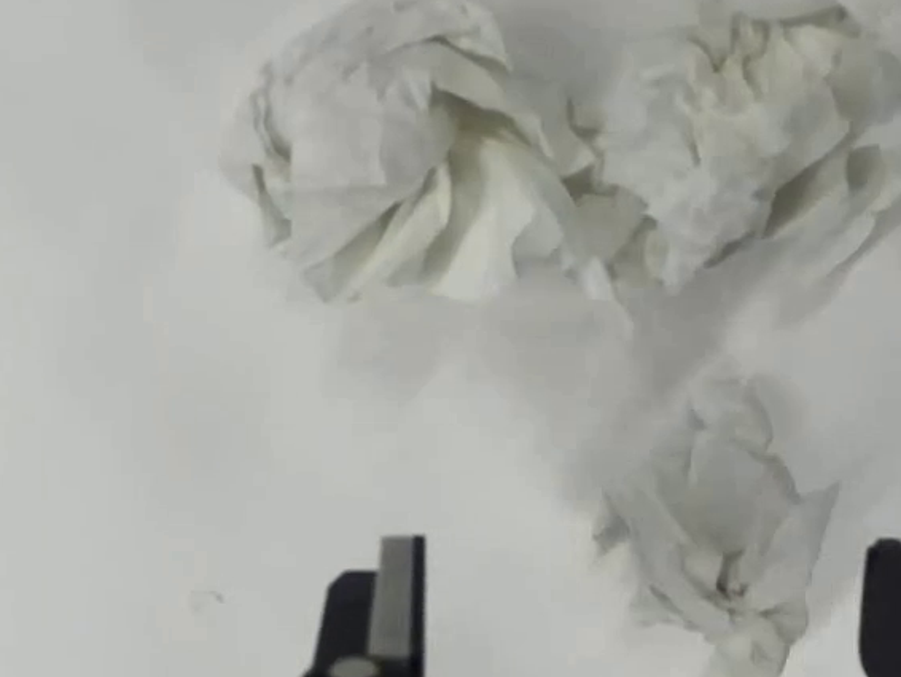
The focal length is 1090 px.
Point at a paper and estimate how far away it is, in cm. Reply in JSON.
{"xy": [403, 153], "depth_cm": 15.6}
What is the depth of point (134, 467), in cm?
21.1
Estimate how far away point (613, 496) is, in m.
0.22
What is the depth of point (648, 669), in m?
0.24
